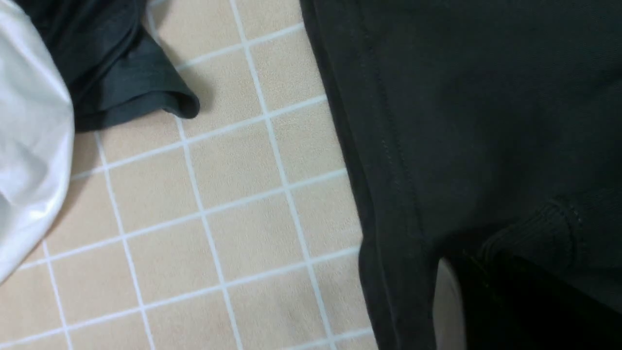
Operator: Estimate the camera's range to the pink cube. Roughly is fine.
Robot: The camera can't see the pink cube from here.
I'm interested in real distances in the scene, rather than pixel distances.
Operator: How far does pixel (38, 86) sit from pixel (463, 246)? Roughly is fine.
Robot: approx 0.22 m
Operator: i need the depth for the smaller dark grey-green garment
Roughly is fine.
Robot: About 0.22 m from the camera.
